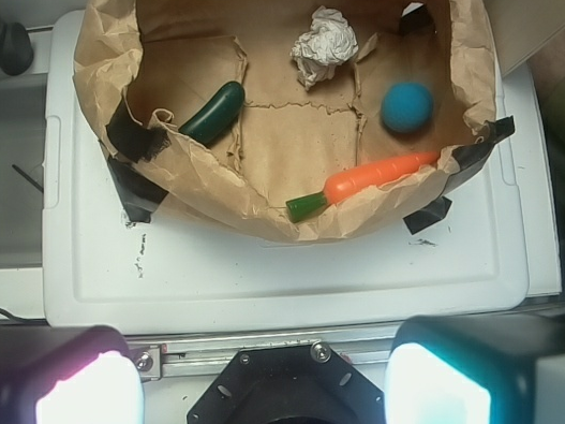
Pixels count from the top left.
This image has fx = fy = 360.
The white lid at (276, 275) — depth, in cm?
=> 28.5
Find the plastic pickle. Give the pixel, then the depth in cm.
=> (211, 112), 27.4 cm
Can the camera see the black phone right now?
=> No
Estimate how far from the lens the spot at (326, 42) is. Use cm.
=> 27.0
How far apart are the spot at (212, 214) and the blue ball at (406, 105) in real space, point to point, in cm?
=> 17.7
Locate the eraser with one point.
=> No eraser visible
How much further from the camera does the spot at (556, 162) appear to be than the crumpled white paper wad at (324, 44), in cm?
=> 7.8
